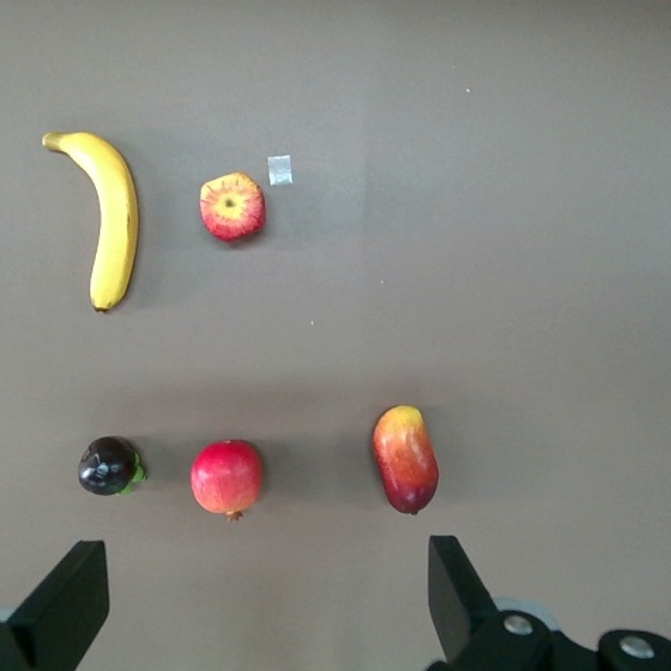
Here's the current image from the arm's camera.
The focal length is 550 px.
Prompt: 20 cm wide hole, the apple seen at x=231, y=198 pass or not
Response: yes

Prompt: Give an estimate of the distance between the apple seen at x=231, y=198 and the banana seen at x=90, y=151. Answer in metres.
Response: about 0.156 m

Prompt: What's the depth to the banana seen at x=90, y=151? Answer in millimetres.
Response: about 551 mm

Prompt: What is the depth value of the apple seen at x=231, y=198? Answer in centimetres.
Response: about 53.4 cm

